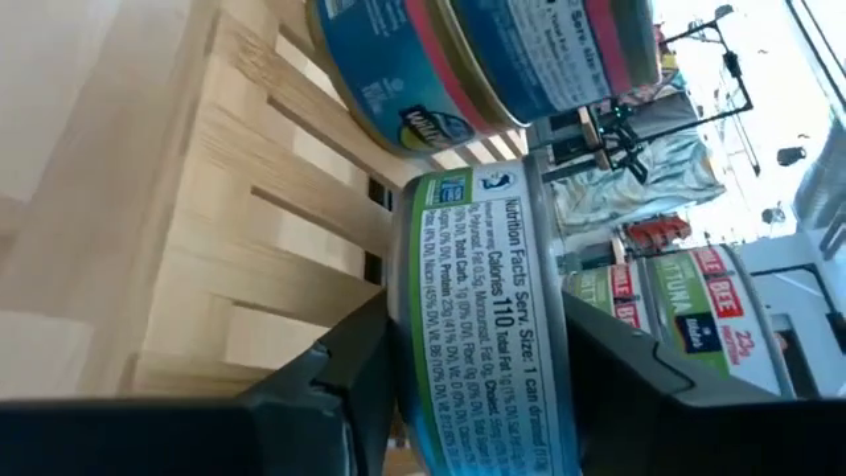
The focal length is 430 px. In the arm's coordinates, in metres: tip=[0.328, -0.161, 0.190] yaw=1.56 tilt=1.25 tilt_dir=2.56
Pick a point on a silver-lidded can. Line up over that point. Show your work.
Silver-lidded can: at (488, 311)
Spot straight below the gripper: (82, 394)
Offset right in the image ≈ -0.023 m (as if seen from straight overhead; perspective puts the point's pixel right of the landing spot)
Offset up in the image ≈ -0.011 m (as if seen from straight overhead; perspective puts the point's pixel above the landing spot)
Image right, in the arm's axes = (cos(yaw), sin(yaw)) = (cos(1.56), sin(1.56)) = (0.011, 1.000)
Image up, in the arm's axes = (-sin(yaw), cos(yaw)) = (-1.000, 0.011)
Move = offset right * image right + offset up * image up = -0.023 * (0.011, 1.000) + (-0.011) * (-1.000, 0.011) = (0.011, -0.023) m
Goal = tip + move = (0.328, -0.161) + (0.011, -0.023) = (0.339, -0.184) m
Length of the move = sqrt(0.011^2 + (-0.023)^2) = 0.025 m
Lined up before the move (within 0.02 m)? 0.025 >= 0.02, so no
